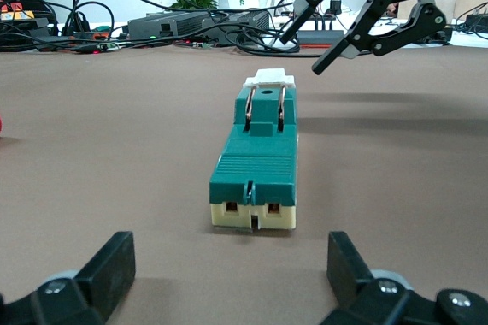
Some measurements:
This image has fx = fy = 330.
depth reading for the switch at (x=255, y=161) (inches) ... 7
